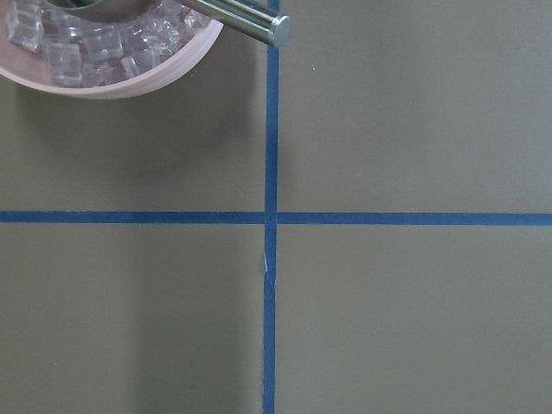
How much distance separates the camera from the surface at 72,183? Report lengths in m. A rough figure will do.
0.37
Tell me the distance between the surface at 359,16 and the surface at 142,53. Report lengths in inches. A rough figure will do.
7
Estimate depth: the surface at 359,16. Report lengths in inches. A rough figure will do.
14
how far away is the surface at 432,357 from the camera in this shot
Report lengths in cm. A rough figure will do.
35
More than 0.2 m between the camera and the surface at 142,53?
yes
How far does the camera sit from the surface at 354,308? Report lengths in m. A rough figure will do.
0.36
